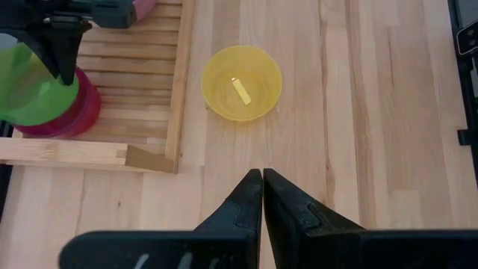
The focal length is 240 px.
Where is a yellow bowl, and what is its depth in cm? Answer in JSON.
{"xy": [243, 83], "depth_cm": 40.1}
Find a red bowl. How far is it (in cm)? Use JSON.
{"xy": [75, 114], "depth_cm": 33.8}
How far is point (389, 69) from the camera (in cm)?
40.9
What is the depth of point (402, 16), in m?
0.428
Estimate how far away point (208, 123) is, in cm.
39.0
